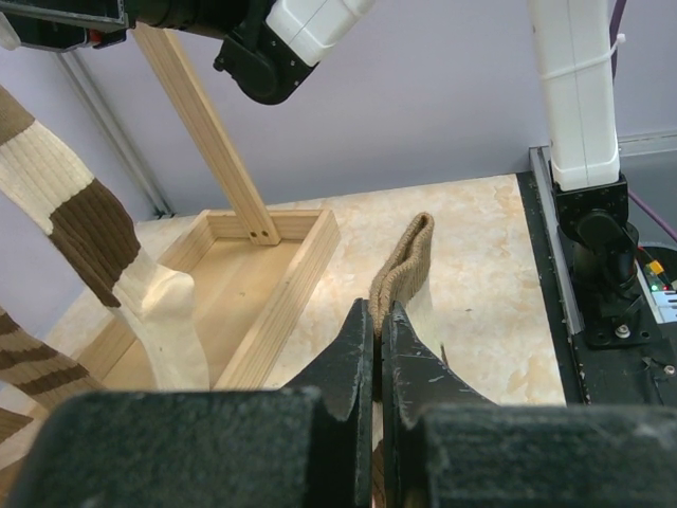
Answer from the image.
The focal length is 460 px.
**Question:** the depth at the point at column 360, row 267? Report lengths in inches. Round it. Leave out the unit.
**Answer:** 25

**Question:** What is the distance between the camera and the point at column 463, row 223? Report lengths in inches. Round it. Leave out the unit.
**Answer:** 25

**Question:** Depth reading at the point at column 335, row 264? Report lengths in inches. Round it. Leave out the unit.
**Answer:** 26

